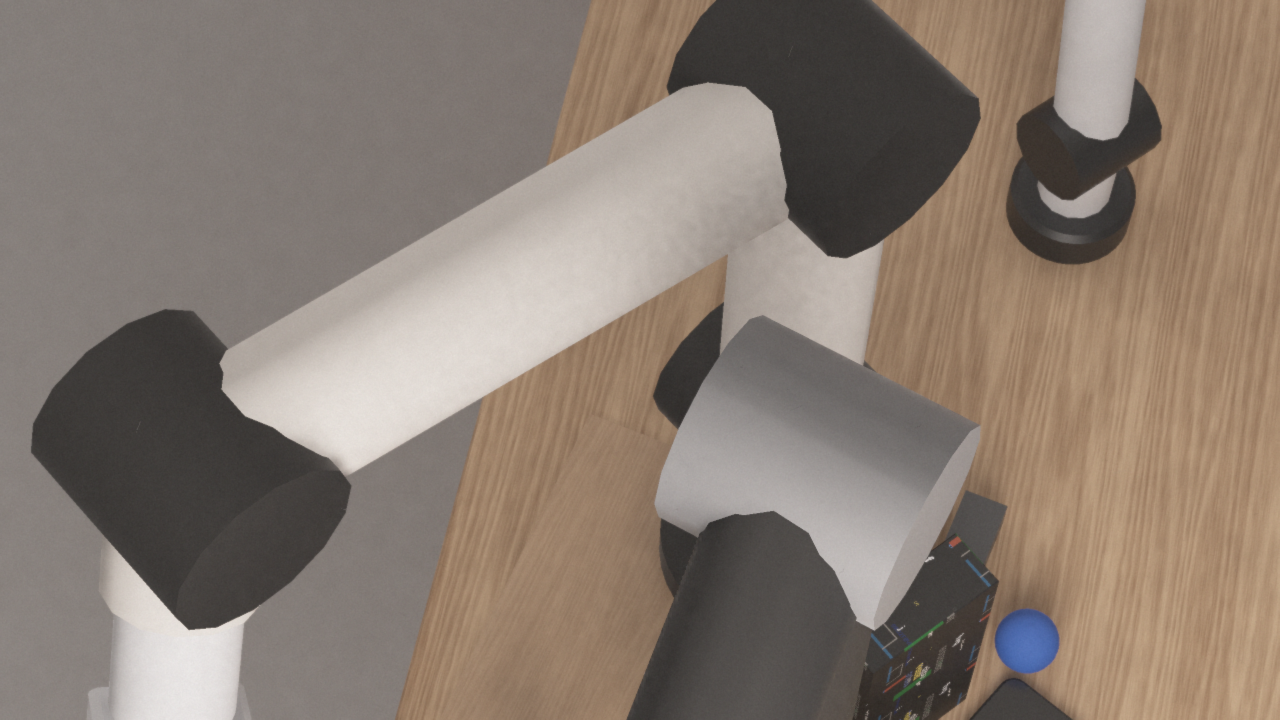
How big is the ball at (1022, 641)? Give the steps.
Physical span ≈ 4.0 cm
Endpoints: (994, 641), (1059, 641)
Span in pixels = 1059 - 994 = 65 px
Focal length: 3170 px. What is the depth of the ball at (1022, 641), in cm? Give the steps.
Depth = focal length * physical span / span in pixels = 3170 * 4.0 / 65 = 195.1 cm
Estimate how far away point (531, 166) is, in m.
3.10
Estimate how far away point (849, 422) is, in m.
1.32
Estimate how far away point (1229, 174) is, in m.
2.14
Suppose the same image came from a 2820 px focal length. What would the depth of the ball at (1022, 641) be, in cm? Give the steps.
Depth = focal length * physical span / span in pixels = 2820 * 4.0 / 65 = 173.5 cm
